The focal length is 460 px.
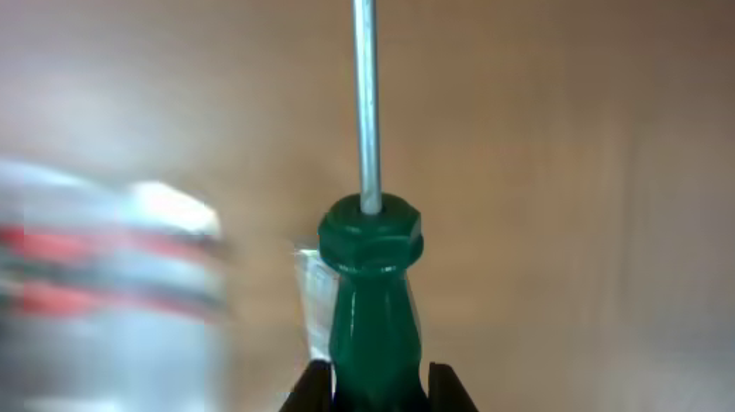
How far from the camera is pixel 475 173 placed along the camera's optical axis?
25.5 cm

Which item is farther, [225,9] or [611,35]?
[225,9]

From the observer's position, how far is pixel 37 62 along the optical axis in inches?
11.75

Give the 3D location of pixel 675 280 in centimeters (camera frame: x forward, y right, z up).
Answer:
(23.8, 16.5, -4.0)

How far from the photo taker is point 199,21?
0.281 metres

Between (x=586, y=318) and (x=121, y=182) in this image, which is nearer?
(x=586, y=318)

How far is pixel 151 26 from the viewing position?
286 mm

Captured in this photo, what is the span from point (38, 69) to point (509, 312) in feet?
1.078

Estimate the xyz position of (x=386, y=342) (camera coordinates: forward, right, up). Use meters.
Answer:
(0.080, 0.003, -0.024)

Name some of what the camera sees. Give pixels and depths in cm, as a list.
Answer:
- green screwdriver (372, 303): 8.0 cm

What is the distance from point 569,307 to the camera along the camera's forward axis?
247 mm

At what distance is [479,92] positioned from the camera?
0.254 meters

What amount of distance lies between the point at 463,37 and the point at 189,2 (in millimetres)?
167

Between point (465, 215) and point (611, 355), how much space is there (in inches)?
4.34

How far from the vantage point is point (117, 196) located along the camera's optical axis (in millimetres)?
290

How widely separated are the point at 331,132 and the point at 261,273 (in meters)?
0.094

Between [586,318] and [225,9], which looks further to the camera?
[225,9]

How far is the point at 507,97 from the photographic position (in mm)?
252
